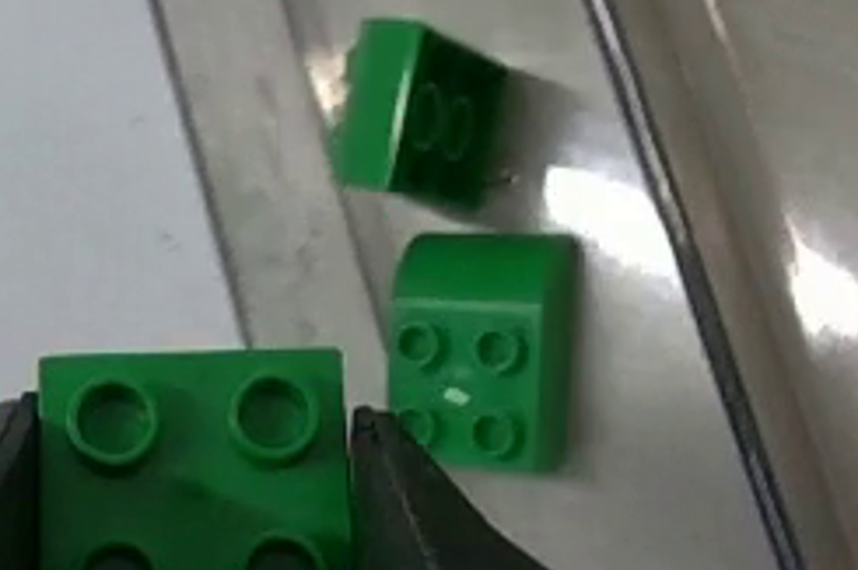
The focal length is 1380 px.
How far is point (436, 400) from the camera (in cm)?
26.6
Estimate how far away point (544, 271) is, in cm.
26.2
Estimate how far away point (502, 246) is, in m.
0.27
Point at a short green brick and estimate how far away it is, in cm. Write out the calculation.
Pixel: (418, 127)
Edges: (406, 192), (434, 33)
Span in the image = sqrt((434 - 406)^2 + (192 - 33)^2) = 161 px
Real span ≈ 2.9 cm
Distance from the camera = focal length * real span / span in the image = 1380 * 2.9 / 161 = 24.9 cm
